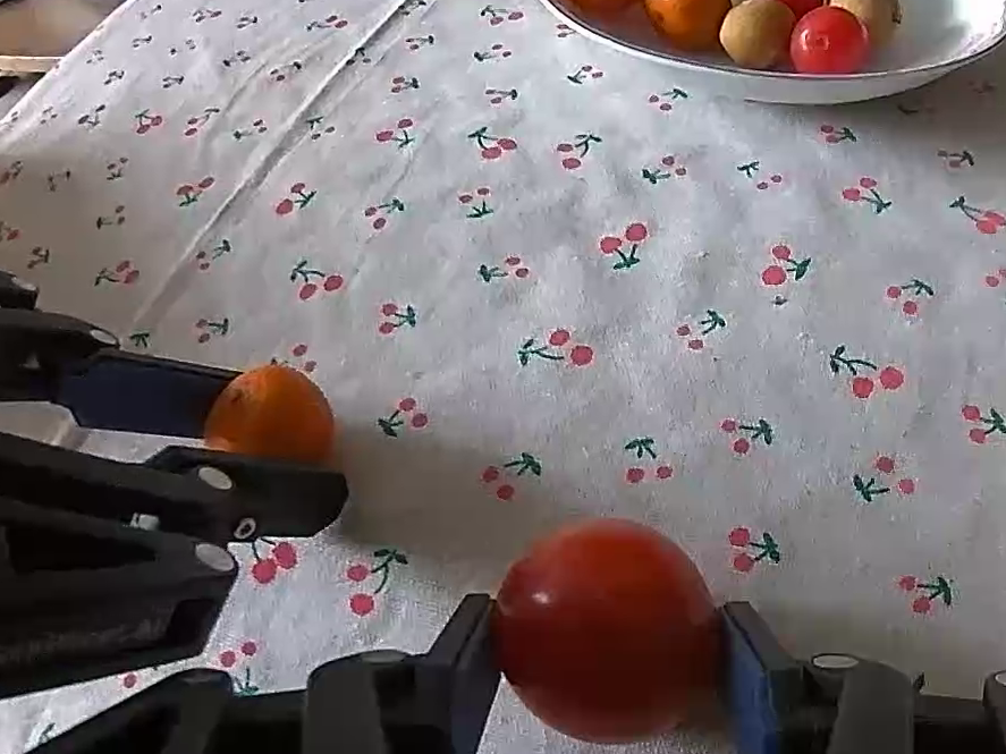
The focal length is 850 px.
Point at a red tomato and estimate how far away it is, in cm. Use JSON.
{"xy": [606, 636], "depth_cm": 12.8}
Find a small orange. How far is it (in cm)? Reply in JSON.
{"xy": [687, 1], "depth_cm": 26.1}
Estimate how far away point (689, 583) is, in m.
0.135
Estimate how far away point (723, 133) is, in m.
0.268
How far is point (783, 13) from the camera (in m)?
0.258
